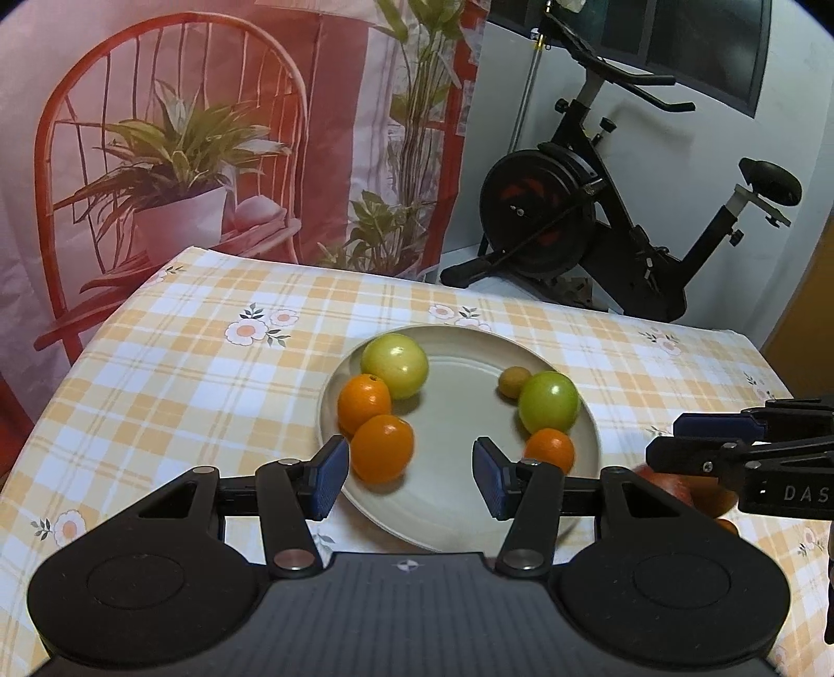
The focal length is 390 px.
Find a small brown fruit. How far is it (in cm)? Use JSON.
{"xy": [514, 381], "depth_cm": 29.2}
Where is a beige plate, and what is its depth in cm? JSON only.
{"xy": [459, 515], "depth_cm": 22.2}
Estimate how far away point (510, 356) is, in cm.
32.0
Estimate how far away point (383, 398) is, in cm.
24.1
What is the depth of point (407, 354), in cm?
26.7
